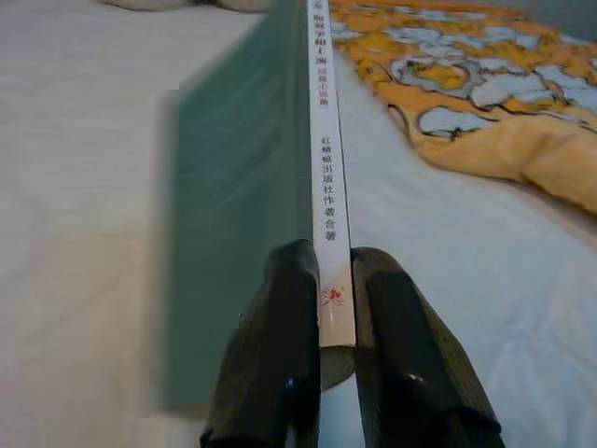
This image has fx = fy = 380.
1. In terms of distance to the camera, which is greater: the spot at (75, 198) or the spot at (327, 74)?
spot at (75, 198)
2. What's the z-distance of the spot at (16, 279) from the camera (millimetres)? Leave out the unit.
280
3. farther from camera: the spot at (570, 374) than the spot at (515, 239)?
no
4. Looking at this photo, what's the depth of the spot at (403, 50) (millimetres)? Leave out the unit.
815
5. Estimate depth: the spot at (155, 292). [millimetres] Leave out the unit.
284
6. Between the spot at (515, 239) and the spot at (16, 279), what's the distance (millimetres)? Leave out the unit.
430
